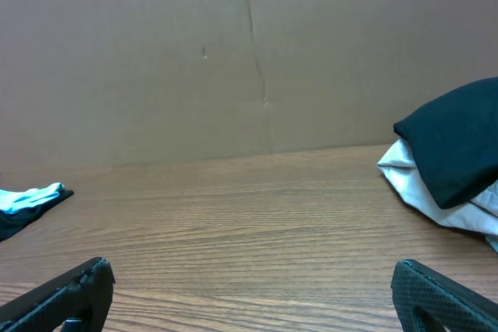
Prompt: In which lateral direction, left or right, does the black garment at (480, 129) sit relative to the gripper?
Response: right

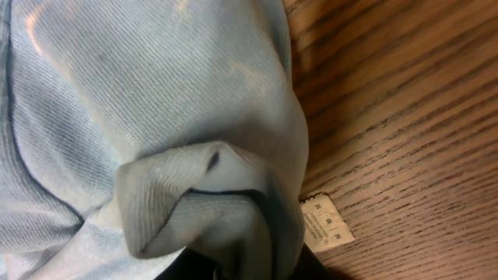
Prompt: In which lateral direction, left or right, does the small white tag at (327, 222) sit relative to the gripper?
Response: right

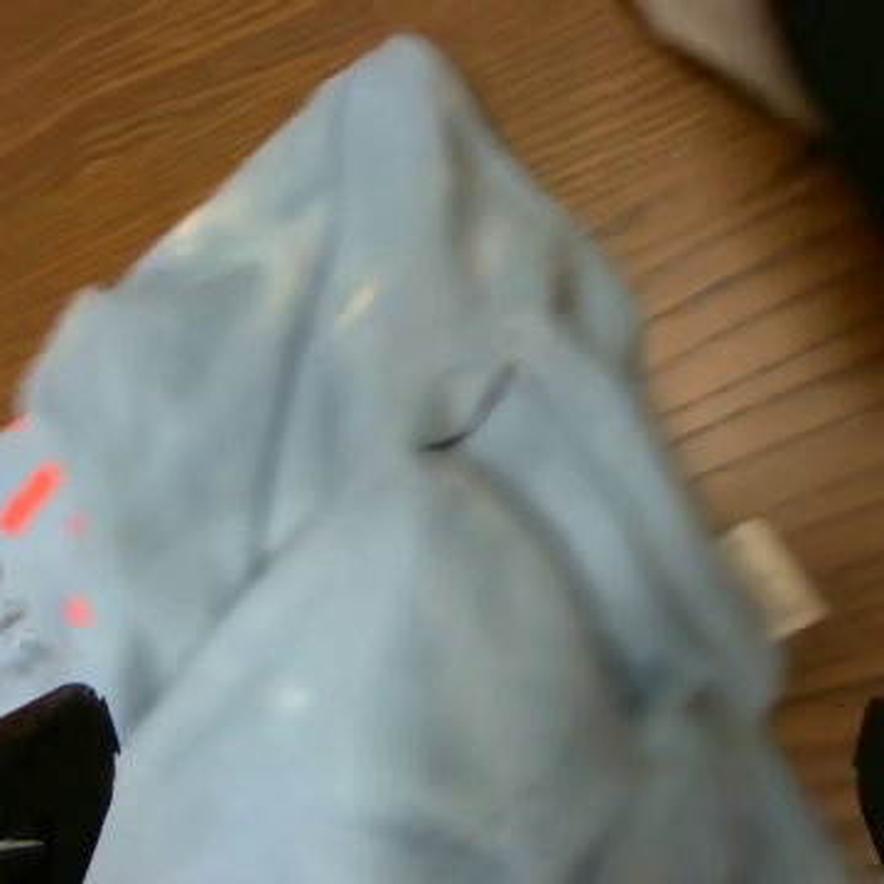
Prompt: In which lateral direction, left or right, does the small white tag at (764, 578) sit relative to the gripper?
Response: right

